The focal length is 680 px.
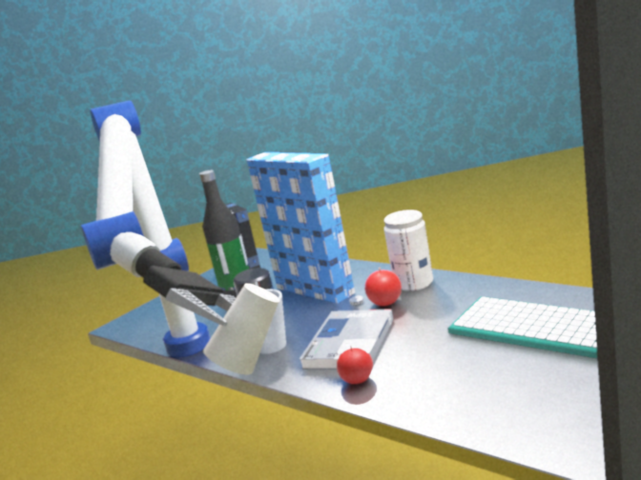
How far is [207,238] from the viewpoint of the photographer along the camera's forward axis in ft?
4.843

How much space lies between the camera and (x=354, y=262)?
1.626 metres

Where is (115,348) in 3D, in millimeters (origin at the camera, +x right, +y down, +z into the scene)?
(-437, 232, 1474)

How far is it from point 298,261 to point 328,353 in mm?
331

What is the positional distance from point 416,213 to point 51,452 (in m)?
1.685

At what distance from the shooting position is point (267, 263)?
1739mm

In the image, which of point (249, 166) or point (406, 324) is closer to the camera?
point (406, 324)

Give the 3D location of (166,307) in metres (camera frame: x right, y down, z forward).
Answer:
(-0.295, 0.129, 1.316)

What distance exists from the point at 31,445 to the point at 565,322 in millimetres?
2038

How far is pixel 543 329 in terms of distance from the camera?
3.669ft

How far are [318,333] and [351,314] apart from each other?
0.086 metres

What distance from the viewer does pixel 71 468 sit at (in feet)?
7.431

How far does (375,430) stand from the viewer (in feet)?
3.321

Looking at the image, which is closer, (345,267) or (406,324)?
(406,324)

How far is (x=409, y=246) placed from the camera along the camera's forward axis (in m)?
1.367

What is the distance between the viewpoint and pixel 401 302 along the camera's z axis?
136.5 centimetres

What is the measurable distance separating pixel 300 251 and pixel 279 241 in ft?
0.228

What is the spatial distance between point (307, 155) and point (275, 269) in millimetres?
296

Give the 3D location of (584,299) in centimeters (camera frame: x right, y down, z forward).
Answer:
(48.5, 11.0, 122.1)

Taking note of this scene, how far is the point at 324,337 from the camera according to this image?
1240 millimetres
